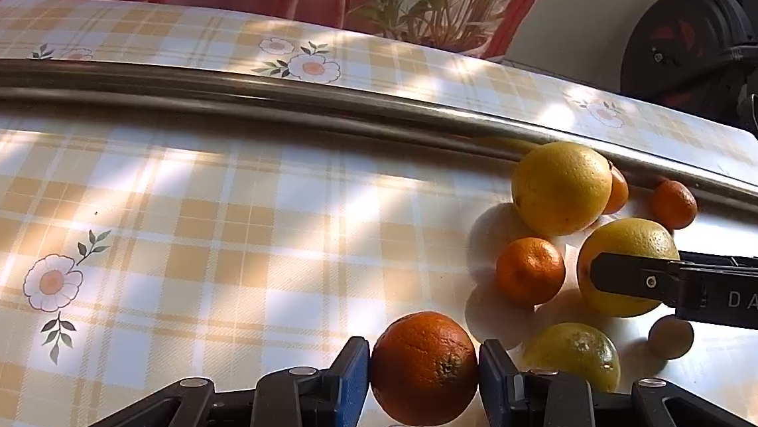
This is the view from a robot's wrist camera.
Q1. If the robot clears objects from right to left in the image, which does it pick first, the small mandarin @ column 530, row 271 or the brown kiwi?
A1. the brown kiwi

Q2. Would the small mandarin @ column 530, row 271 be in the half of this photo touching the neighbouring image if the neighbour went on the left?
A2. no

Q3. Which is safer from a crop that removes the bottom part of the photo, the small mandarin @ column 530, row 271 or the brown kiwi?
A3. the small mandarin

Q4. If you scatter-plot the objects' pixel coordinates on matplotlib's default y-up axes without inverting them, which of the small mandarin @ column 530, row 271 or the brown kiwi is plotted higher?
A4. the brown kiwi

